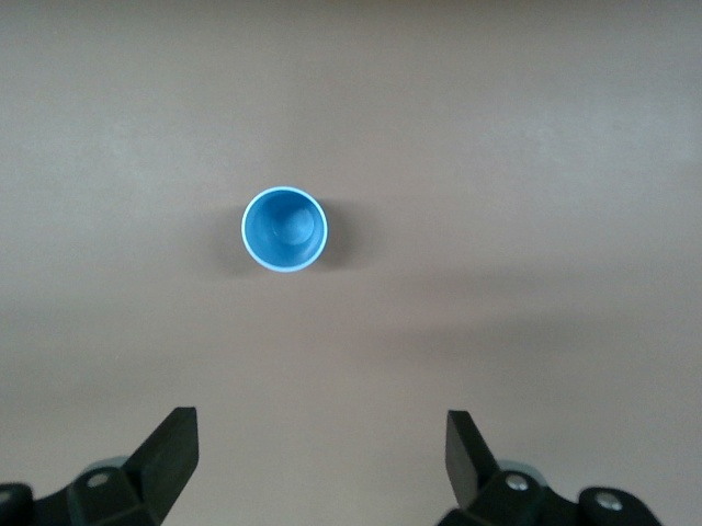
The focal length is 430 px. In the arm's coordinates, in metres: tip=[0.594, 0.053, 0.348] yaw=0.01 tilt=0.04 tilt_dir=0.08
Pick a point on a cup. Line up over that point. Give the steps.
Cup: at (283, 221)
Where the gripper would land: (329, 281)
Gap right in the picture ≈ -0.053 m
Gap up in the picture ≈ 0.073 m
Picture right, in the arm's axes = (cos(yaw), sin(yaw)) = (cos(0.01), sin(0.01)) = (1.000, 0.010)
Picture up, in the arm's axes = (-sin(yaw), cos(yaw)) = (-0.010, 1.000)
Move = gap right × picture right + gap up × picture up = -0.053 × (1.000, 0.010) + 0.073 × (-0.010, 1.000) = (-0.054, 0.072) m
Target = tip + move = (0.594, 0.053) + (-0.054, 0.072) = (0.540, 0.125) m
Distance to move = √((-0.054)² + 0.072²) = 0.090 m
Lined up to begin with (within 0.02 m)? 0.090 ≥ 0.02, so no
